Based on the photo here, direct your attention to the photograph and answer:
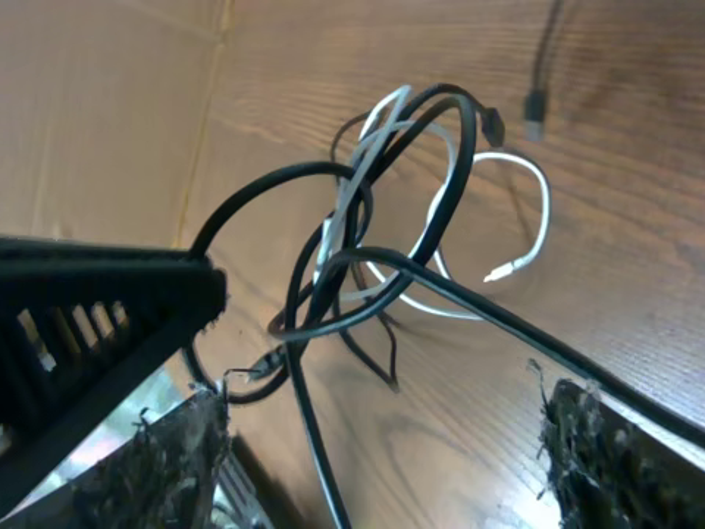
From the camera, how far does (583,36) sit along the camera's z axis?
31.5 centimetres

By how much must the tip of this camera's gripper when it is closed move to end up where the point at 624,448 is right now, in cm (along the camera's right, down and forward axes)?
(4.2, -0.4, -1.7)

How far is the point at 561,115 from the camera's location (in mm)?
323

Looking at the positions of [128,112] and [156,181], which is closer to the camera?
[128,112]

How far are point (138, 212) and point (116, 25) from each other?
0.287 m

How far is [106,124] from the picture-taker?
0.749 m

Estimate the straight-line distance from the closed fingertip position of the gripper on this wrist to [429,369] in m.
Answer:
0.312

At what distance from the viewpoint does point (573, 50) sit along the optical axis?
0.320 meters

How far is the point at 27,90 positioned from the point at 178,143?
21.6cm

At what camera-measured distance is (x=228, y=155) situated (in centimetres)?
74.5

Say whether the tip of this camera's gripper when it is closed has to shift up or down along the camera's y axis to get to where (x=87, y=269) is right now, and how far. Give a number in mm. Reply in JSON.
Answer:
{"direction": "up", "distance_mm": 33}

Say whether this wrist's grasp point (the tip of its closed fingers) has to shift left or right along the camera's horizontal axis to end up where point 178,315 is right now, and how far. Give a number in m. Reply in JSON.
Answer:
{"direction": "left", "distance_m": 0.053}

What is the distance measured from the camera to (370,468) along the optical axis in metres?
0.442

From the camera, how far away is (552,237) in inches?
12.65

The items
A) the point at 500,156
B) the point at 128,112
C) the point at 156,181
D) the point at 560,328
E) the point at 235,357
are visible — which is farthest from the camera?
the point at 156,181

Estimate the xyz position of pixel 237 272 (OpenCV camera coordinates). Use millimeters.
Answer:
(-162, 12, 683)

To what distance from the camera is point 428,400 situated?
1.295 ft

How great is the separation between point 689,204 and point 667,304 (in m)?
0.058

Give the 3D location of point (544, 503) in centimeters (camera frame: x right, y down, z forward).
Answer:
(12.8, 15.9, 31.1)

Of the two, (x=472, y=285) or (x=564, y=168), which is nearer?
(x=564, y=168)

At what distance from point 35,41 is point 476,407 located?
0.742 metres

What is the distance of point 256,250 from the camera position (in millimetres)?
646

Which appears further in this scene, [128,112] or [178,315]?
[128,112]

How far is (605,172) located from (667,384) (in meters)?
0.132

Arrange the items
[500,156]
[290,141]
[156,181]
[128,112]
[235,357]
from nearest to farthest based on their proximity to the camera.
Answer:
[500,156]
[290,141]
[235,357]
[128,112]
[156,181]

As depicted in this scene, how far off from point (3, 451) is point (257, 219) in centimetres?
54.6

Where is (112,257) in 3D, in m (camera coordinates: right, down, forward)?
(-0.068, -0.002, 0.137)
